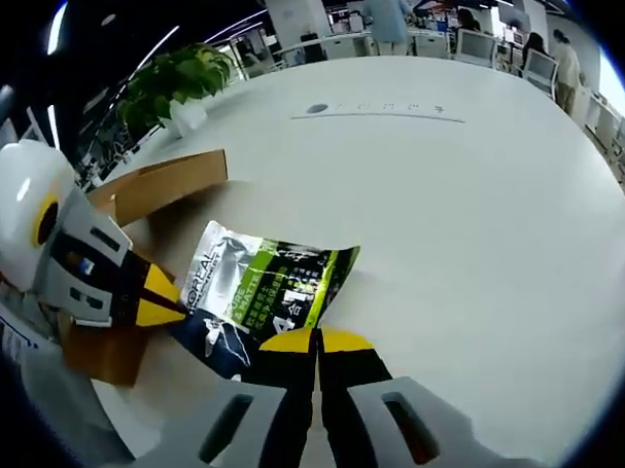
Question: Check whether the distance from the camera to the box seen at (155, 185) exceeds 300 mm.
Answer: No.

Question: What's the depth of the spot at (354, 337) in this frame? Reply in plain English.
Answer: From the look of it, the spot at (354, 337) is 90 mm from the camera.

Question: What is the depth value of the spot at (392, 99)? Reply in plain English.
Answer: Measured from the camera, the spot at (392, 99) is 308 mm away.

